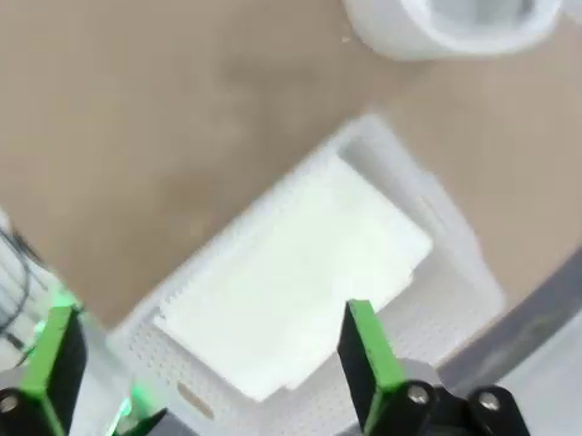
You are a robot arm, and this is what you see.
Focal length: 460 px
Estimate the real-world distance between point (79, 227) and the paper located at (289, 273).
about 20.7 cm
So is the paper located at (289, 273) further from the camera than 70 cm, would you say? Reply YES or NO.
NO
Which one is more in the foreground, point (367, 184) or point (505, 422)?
point (505, 422)
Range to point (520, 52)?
about 39.5 cm
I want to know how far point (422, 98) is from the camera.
about 40.2 cm
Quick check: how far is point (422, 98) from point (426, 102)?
about 0.5 cm
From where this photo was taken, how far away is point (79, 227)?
about 40.8 cm
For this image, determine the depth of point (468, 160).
about 42.3 cm
